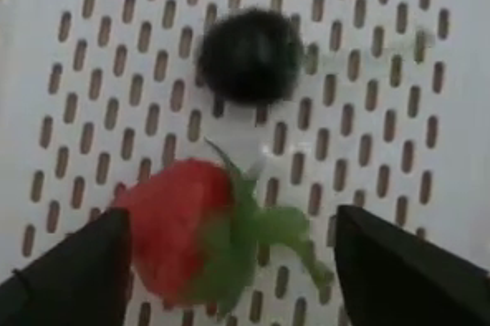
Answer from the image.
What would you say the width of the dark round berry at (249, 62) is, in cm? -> 2.9 centimeters
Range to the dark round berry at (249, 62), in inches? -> 5.5 inches
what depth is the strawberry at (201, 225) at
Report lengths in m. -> 0.132 meters
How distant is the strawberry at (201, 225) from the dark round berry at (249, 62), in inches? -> 1.8 inches
